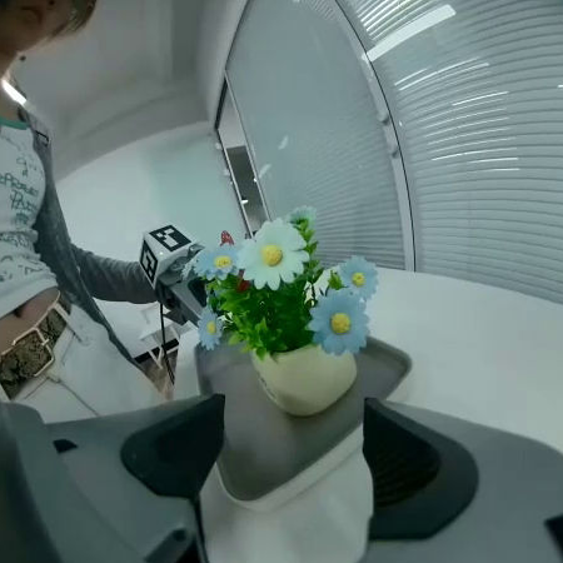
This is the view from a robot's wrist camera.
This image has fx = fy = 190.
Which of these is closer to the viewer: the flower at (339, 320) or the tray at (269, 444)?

The flower is closer.

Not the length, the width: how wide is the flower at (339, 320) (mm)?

Roughly 34 mm.

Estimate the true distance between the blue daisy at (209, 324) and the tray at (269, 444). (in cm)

I'd say 12.9 cm.

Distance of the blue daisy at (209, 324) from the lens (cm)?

Its depth is about 14.6 cm.

